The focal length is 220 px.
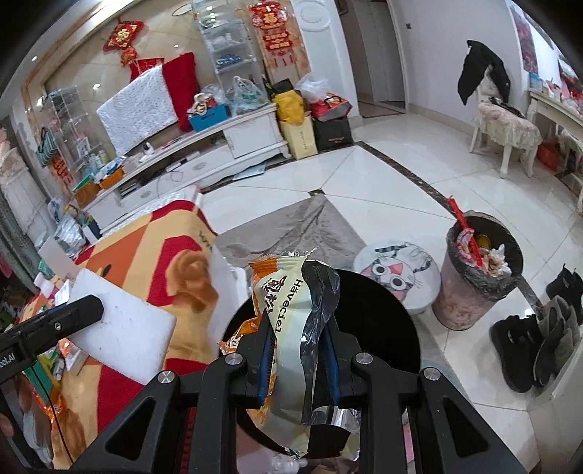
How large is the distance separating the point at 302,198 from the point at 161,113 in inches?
59.49

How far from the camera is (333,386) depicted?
0.226ft

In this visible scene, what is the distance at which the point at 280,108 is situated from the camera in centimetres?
137.2

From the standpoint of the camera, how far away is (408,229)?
907mm

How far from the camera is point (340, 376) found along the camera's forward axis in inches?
2.80

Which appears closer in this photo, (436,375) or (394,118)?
(436,375)

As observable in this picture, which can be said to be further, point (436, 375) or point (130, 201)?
point (130, 201)

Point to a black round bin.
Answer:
[383,328]

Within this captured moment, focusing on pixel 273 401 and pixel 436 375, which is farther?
pixel 273 401

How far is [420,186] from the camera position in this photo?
1.102 metres

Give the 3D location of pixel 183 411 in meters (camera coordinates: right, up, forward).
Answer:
(-0.039, -0.054, 0.059)

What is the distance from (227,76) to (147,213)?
57.69 inches

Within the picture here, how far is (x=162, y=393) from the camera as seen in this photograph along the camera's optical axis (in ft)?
0.179

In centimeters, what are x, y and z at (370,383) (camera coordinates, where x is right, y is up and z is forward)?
(2.6, -4.1, 6.4)

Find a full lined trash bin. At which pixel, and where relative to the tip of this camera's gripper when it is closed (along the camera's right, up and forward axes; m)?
[477,270], offset (0.411, 0.012, 0.248)

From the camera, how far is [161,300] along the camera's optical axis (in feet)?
0.868

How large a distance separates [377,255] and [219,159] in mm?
1459

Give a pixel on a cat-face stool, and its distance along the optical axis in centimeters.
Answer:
[397, 274], 57.6 centimeters

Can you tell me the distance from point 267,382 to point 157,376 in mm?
42

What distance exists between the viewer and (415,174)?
3.933 ft
